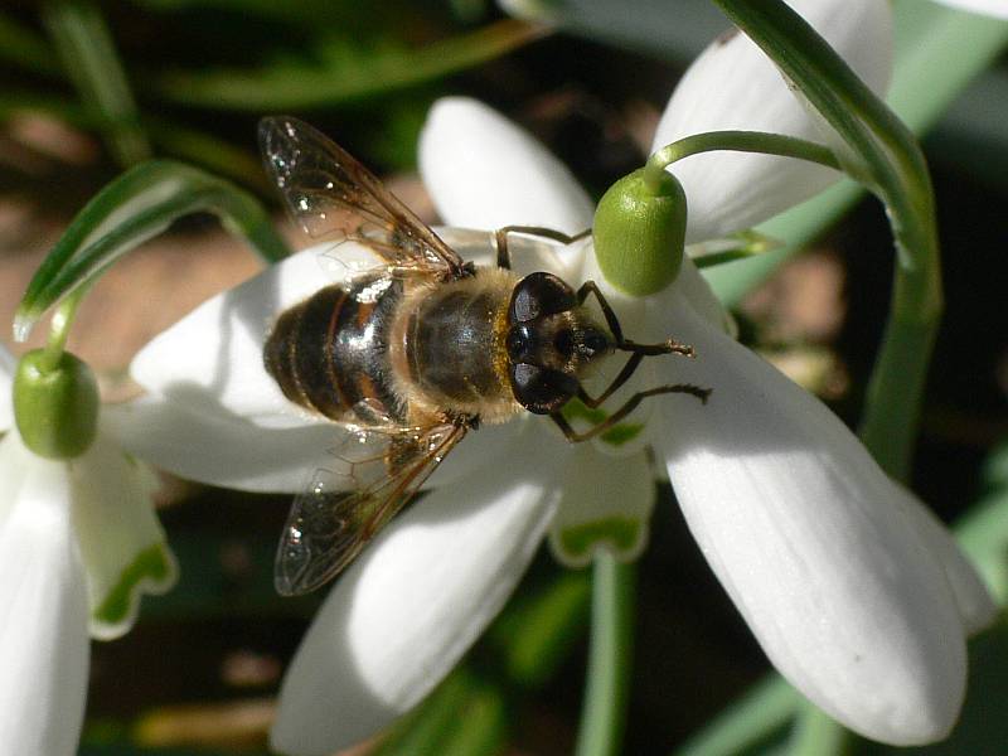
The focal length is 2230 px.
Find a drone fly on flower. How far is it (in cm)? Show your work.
Position in the image: (415, 350)
Endpoints: (366, 169), (422, 483)
Size in pixels = √((422 − 366)² + (483 − 169)²) = 319 px
Physical size ≈ 1.3 cm
Distance from the camera = focal length × physical size / size in pixels = 2230 × 1.3 / 319 = 9.1 cm
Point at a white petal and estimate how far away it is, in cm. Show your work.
Position in the image: (812, 543)
Endpoints: (664, 301), (936, 736)
Size in pixels = √((936 − 664)² + (736 − 301)²) = 513 px
Physical size ≈ 2.0 cm
Distance from the camera = focal length × physical size / size in pixels = 2230 × 2.0 / 513 = 8.7 cm
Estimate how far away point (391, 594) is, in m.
0.098
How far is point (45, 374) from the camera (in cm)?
9.3
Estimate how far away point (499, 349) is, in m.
0.090
